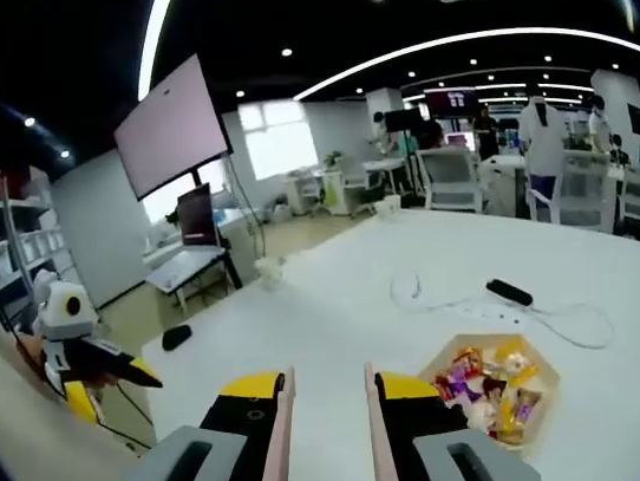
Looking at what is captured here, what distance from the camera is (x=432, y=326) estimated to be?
414mm

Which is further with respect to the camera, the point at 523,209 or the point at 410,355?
the point at 523,209

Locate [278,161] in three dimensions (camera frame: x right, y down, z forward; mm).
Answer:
(-938, -1770, 5356)

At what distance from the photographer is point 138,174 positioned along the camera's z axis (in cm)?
81.1

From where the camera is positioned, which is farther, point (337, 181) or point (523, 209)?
point (337, 181)

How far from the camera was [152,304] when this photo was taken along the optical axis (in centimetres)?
277.1

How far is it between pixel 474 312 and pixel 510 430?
272 millimetres

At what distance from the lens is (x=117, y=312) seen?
2.822 metres

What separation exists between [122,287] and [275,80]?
4685 mm

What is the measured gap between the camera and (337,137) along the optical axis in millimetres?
6081

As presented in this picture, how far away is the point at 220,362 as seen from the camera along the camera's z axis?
461 millimetres

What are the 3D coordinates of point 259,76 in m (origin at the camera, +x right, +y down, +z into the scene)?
(-1.136, -3.033, 3.801)

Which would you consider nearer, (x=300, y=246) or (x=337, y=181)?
(x=300, y=246)

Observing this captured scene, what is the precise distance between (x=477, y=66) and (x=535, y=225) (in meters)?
5.418

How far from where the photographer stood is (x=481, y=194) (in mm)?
1605

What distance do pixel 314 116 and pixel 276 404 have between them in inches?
253.49

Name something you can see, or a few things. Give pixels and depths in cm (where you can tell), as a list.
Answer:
- small black remote (508, 292): 40.3 cm
- white cable (468, 301)

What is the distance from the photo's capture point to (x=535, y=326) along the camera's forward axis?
12.07 inches
